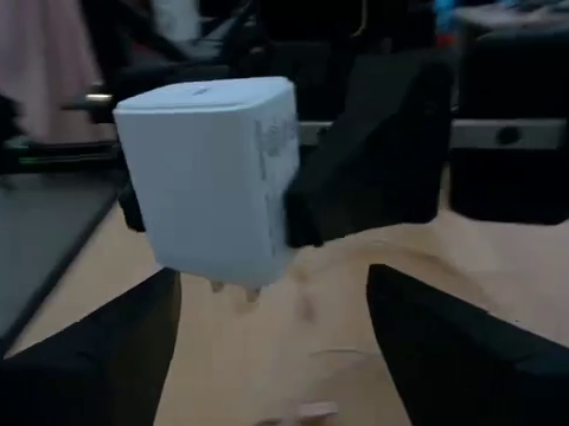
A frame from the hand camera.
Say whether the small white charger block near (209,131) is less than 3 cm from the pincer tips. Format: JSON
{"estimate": false}

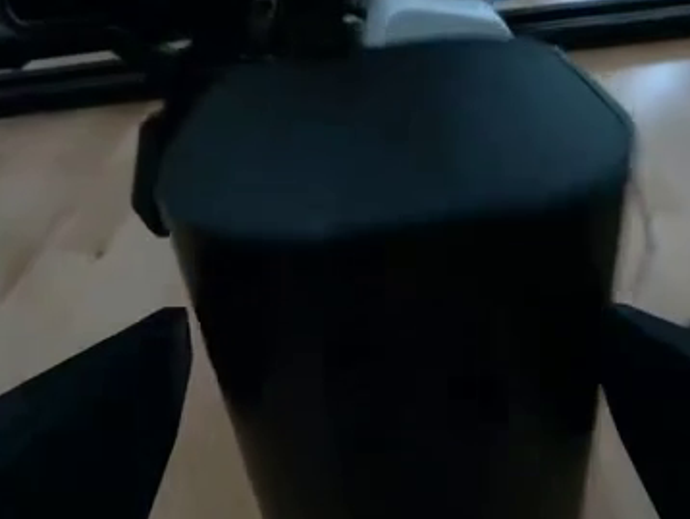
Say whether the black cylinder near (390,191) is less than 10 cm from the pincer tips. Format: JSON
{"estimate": true}

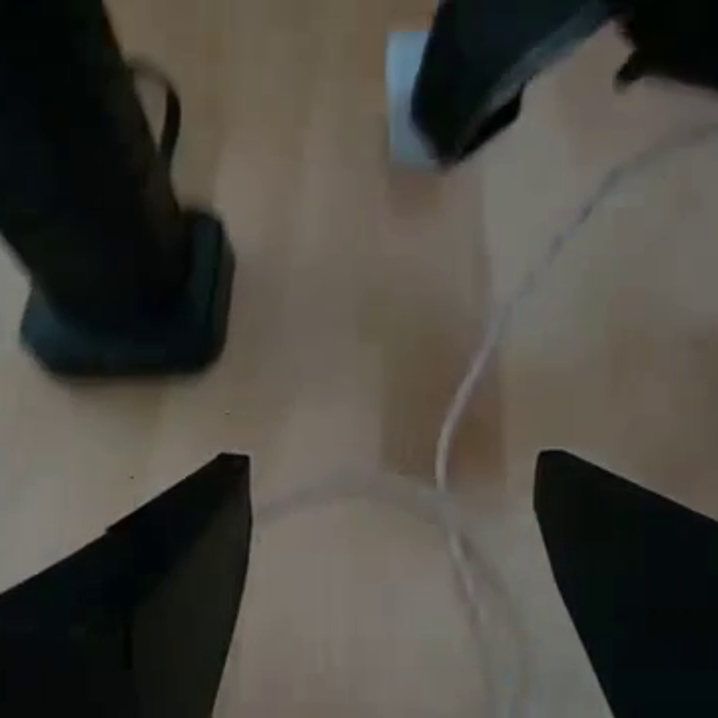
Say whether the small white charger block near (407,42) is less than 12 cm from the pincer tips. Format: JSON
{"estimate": false}

